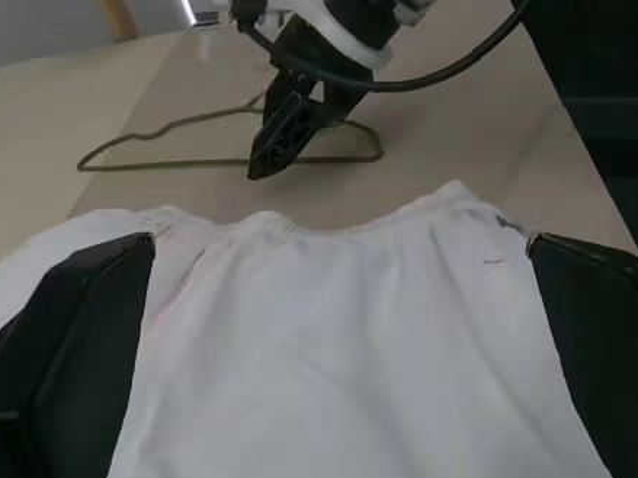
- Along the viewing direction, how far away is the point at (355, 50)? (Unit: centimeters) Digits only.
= 34.0
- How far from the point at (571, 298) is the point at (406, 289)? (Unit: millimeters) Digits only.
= 207
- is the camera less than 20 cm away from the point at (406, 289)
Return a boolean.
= false
